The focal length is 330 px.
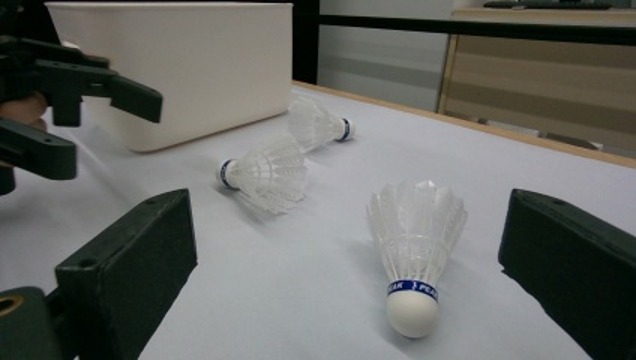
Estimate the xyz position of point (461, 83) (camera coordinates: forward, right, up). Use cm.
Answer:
(140.0, 62.0, 41.5)

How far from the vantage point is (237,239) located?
0.770 feet

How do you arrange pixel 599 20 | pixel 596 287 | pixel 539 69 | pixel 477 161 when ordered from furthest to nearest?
1. pixel 539 69
2. pixel 599 20
3. pixel 477 161
4. pixel 596 287

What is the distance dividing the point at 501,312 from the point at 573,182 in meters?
0.206

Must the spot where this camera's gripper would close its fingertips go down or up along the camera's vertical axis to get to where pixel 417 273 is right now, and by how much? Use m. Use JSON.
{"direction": "down", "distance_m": 0.042}

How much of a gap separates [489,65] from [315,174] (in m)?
1.279

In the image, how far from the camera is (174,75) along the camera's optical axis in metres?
0.344

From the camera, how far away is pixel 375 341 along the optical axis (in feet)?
0.537

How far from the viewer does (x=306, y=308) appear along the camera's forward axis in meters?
0.181

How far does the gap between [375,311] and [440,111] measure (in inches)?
57.70

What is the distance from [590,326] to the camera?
2.73 inches

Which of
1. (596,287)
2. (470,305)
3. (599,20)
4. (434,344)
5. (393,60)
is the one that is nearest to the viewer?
(596,287)

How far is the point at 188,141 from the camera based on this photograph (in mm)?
397

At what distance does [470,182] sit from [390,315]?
19.5 cm

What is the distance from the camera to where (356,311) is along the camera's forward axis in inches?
7.09

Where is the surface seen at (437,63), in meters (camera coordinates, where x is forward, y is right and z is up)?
(1.411, 0.521, 0.503)

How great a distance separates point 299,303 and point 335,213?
0.094 meters

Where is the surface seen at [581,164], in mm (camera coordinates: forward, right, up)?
(344, 281, 16)

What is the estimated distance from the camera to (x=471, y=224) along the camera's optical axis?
0.823 ft

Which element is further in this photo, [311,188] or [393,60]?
[393,60]

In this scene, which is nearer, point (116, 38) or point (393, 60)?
point (116, 38)

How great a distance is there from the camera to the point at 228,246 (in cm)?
22.8

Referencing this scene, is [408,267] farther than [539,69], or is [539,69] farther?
[539,69]

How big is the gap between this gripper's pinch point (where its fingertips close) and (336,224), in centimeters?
14.1

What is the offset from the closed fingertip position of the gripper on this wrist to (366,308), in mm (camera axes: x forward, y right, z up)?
(69, 19, -65)

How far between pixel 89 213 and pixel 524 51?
1437mm

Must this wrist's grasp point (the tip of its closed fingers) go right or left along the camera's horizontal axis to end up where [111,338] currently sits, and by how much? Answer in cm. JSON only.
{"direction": "left", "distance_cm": 4.7}
